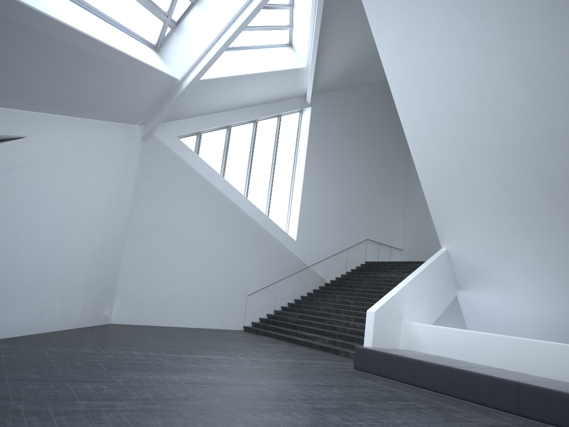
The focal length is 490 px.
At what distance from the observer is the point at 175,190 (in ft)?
52.6

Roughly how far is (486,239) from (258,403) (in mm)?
11261

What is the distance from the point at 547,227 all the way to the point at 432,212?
13.9ft

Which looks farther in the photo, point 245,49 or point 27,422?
point 245,49

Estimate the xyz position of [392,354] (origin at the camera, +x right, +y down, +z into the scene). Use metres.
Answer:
(1.92, 2.51, 8.79)

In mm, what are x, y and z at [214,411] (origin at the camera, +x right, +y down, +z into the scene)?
(-762, 2165, 5386)

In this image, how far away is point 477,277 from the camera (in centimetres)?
1706

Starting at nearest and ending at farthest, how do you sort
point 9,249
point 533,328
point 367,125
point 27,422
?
1. point 27,422
2. point 9,249
3. point 533,328
4. point 367,125

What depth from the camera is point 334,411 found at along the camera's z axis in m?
6.13

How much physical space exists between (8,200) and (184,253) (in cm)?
801

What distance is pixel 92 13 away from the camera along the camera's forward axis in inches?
389

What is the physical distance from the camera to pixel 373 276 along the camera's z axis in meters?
20.6

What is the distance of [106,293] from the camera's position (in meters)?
13.7

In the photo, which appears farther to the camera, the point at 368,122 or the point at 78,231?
the point at 368,122

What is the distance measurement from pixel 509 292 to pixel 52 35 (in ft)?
48.7

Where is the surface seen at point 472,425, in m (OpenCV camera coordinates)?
(2.42, 2.72, 6.33)

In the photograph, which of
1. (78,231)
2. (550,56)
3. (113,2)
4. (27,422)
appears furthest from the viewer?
(78,231)

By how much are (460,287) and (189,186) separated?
1066 cm

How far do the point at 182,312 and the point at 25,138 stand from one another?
8.56 meters

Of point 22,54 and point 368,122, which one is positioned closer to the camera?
point 22,54

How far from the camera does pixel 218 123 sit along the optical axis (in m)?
17.4

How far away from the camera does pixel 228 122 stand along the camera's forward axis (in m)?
17.8

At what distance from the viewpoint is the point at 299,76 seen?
18.7 metres
